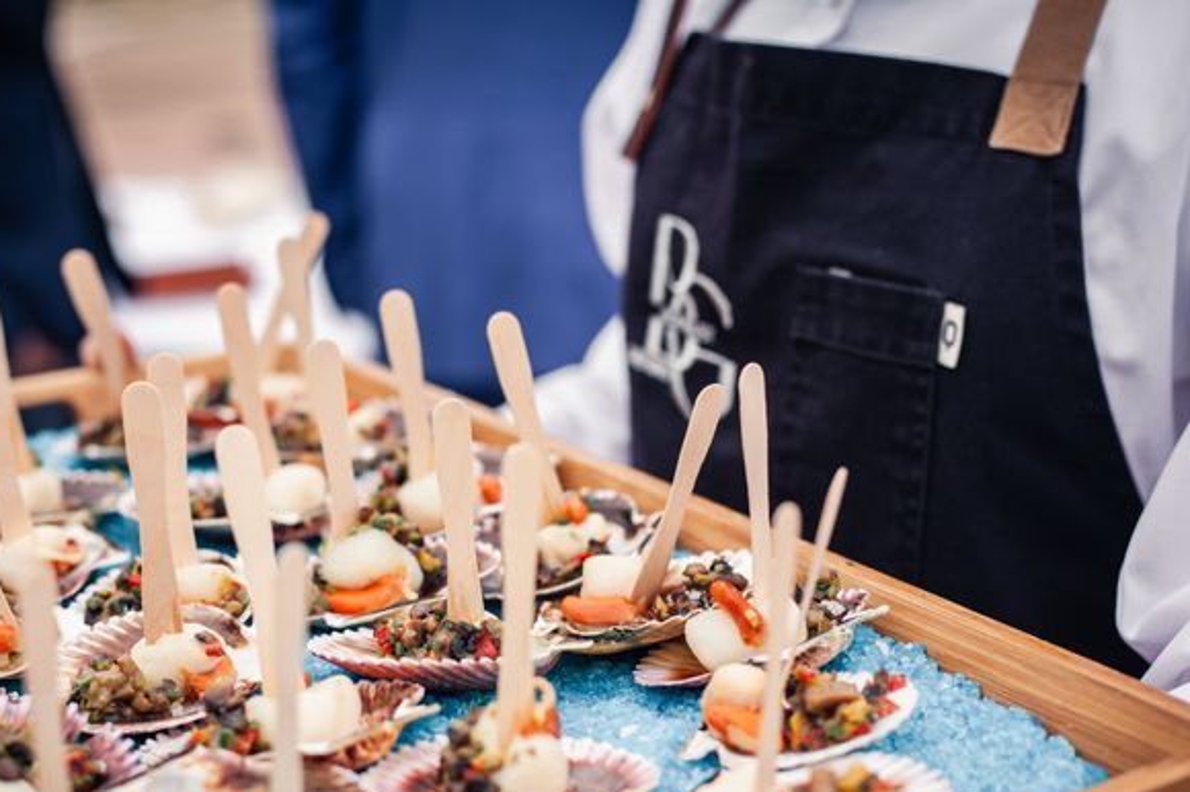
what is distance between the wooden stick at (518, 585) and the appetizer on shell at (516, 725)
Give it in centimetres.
About 3.9 centimetres

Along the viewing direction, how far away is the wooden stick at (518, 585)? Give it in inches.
About 23.8 inches

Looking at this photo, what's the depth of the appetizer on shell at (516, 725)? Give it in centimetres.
About 60.6 centimetres

